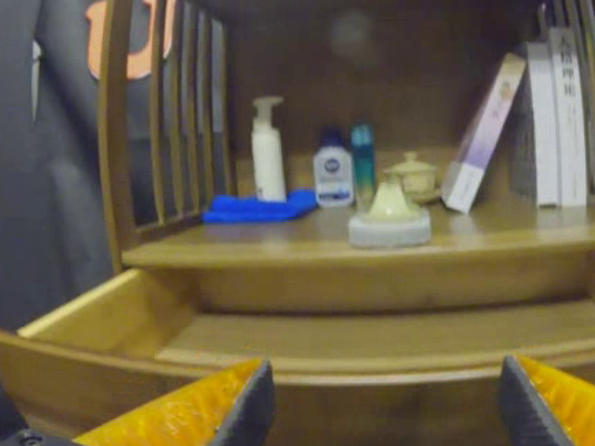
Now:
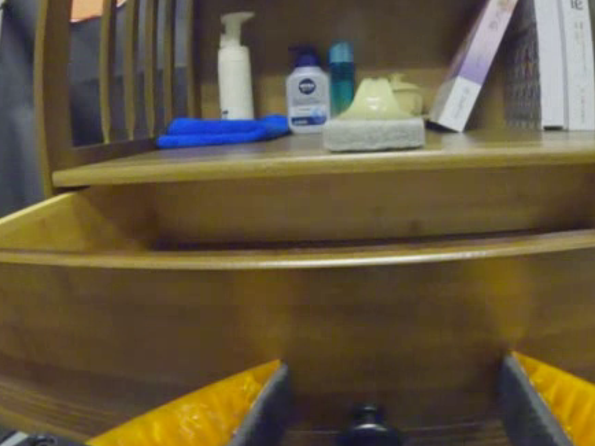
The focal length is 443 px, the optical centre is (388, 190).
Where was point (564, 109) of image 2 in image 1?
[557, 189]
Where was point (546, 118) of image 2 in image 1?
[542, 198]
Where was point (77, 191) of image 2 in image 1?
[141, 268]
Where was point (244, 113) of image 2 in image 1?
[277, 192]
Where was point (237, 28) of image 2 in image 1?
[268, 111]
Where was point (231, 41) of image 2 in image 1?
[263, 124]
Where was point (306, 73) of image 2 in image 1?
[331, 153]
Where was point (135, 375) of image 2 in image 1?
hidden
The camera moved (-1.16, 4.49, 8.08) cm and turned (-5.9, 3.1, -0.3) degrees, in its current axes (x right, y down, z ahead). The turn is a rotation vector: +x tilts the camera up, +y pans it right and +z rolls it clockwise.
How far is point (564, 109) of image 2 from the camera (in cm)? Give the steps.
Match in image 1: (557, 189)
Lens distortion: too large to triangulate
Estimated depth ~ 47.4 cm
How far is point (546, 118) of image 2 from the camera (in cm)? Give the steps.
Match in image 1: (542, 198)
Lens distortion: too large to triangulate
Estimated depth ~ 47.4 cm
